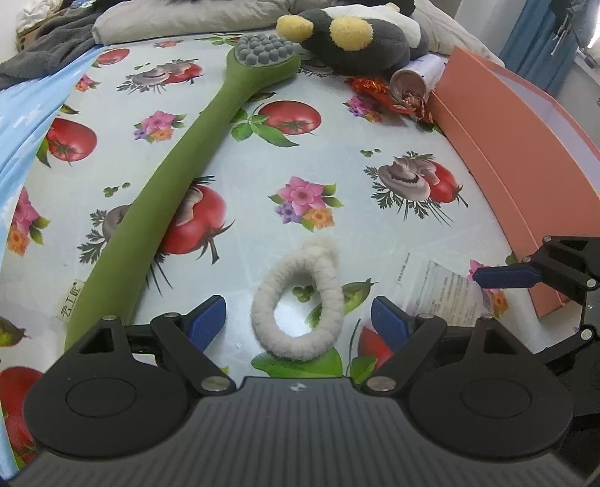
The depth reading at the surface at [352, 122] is 0.31 m.
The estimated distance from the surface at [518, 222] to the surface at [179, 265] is 0.32 m.
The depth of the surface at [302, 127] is 0.29 m.
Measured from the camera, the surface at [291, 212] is 0.22 m away.
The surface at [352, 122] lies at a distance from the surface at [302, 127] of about 0.07 m.
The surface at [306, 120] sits 0.30 m from the camera.
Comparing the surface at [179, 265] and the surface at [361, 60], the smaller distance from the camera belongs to the surface at [179, 265].
